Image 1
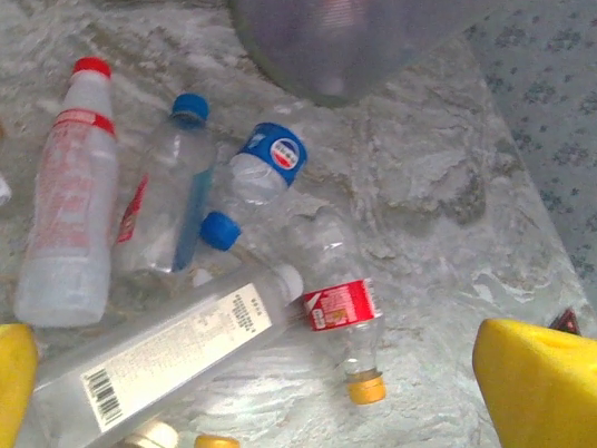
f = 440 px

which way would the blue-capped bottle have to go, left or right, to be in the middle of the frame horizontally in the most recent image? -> right
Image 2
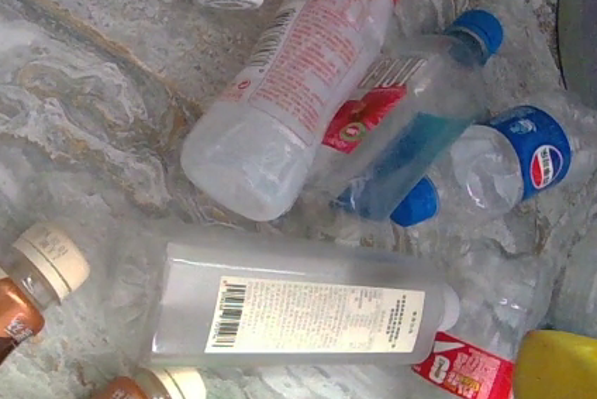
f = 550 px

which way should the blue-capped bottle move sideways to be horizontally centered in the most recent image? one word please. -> left
